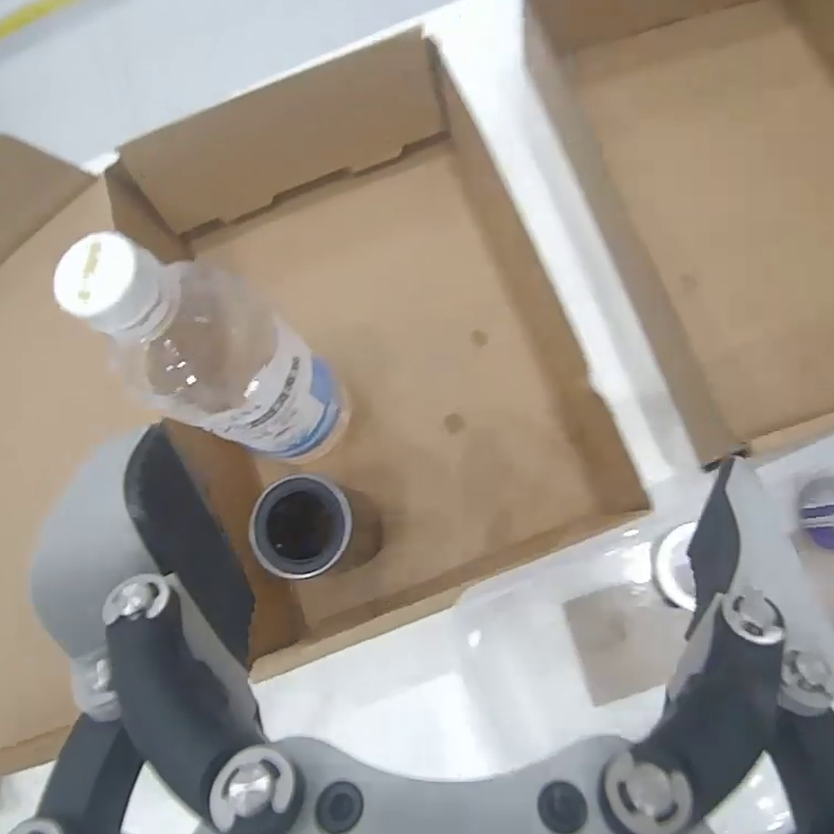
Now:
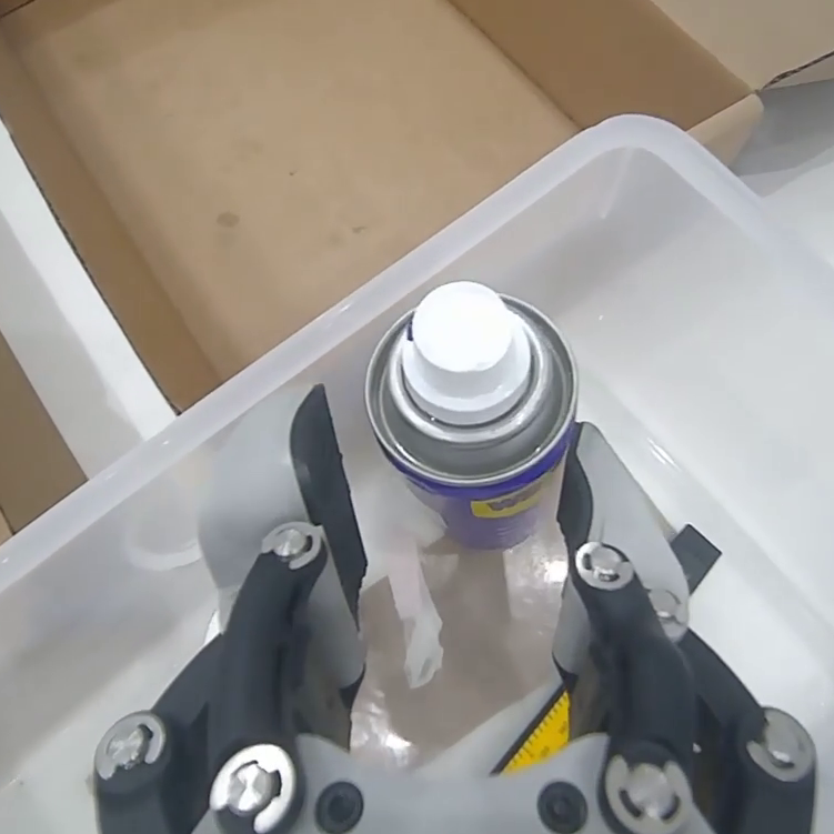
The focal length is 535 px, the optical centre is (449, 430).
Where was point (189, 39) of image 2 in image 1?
[672, 125]
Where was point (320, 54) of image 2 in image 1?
[769, 161]
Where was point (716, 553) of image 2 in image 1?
out of view
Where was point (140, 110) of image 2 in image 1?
[634, 178]
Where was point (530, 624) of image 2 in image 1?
out of view
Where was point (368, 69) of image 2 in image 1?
[804, 182]
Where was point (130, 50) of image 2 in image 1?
[628, 125]
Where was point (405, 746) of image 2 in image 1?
hidden
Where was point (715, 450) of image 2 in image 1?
out of view
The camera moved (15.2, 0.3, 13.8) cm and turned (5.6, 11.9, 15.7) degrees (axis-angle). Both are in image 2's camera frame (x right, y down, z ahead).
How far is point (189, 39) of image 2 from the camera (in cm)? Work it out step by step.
In image 1: (672, 125)
Lens distortion: too large to triangulate
Depth by eye ≈ 26.1 cm
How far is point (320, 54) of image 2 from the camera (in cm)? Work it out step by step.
In image 1: (769, 161)
Lens distortion: too large to triangulate
Depth by eye ≈ 26.0 cm
